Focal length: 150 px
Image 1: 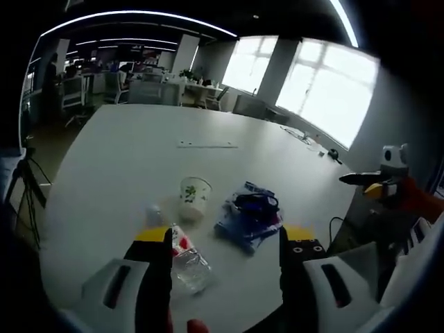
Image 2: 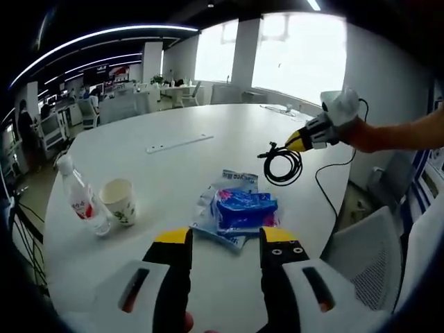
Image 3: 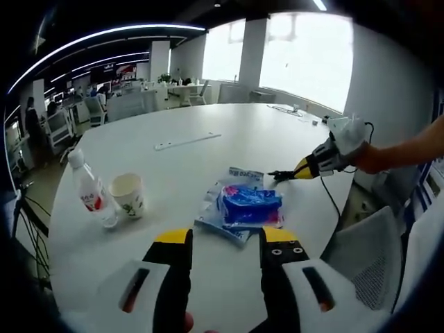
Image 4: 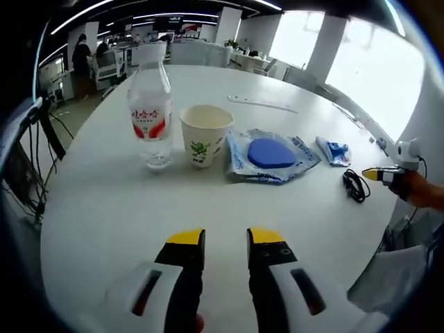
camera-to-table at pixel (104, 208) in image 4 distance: 146 mm
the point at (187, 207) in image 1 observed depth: 267 mm
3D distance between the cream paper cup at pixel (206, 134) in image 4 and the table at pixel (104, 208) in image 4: 182 mm
